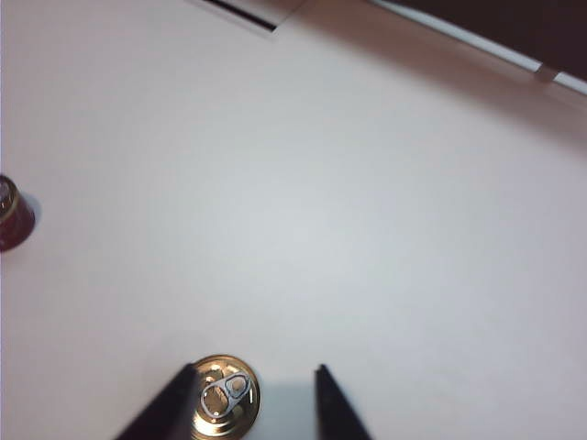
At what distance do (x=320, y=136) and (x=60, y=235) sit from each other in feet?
0.84

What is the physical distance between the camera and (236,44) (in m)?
0.50

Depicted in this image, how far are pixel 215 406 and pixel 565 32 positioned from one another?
52.3cm

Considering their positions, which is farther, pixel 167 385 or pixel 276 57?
pixel 276 57

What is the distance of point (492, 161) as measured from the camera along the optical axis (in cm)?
44.4

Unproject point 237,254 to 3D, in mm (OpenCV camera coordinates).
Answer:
(-53, 30, 355)

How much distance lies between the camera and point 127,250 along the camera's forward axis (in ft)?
1.13

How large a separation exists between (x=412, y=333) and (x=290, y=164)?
0.19 meters

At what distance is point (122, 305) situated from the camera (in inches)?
12.66

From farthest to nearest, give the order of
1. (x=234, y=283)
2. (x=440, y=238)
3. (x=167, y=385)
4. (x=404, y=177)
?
1. (x=404, y=177)
2. (x=440, y=238)
3. (x=234, y=283)
4. (x=167, y=385)

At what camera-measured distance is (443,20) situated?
0.54 m

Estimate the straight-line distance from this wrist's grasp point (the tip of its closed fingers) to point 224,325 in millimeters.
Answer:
236

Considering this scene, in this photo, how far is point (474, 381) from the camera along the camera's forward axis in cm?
32.0

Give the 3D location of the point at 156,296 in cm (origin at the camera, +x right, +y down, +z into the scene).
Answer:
(-11.2, 6.1, 32.8)

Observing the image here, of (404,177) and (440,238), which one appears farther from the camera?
(404,177)

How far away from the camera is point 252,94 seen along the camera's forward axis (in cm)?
45.9

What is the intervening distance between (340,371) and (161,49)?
0.40 meters

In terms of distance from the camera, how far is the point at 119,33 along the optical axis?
488 millimetres

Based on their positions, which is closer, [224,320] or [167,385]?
[167,385]

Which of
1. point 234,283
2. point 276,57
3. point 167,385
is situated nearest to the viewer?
point 167,385

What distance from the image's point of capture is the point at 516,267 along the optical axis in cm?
37.8

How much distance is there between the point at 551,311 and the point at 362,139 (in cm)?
23.5

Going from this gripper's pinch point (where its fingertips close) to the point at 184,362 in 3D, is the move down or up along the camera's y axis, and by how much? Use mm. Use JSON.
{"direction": "down", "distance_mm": 68}

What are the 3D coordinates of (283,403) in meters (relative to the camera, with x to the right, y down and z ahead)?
(-0.011, 0.132, 0.297)

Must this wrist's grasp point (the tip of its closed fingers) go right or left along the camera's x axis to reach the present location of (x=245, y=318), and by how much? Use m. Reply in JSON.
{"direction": "left", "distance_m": 0.033}

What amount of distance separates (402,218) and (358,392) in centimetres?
16.3

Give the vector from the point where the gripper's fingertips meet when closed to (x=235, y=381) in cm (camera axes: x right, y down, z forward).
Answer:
(-3.2, 6.7, 17.2)
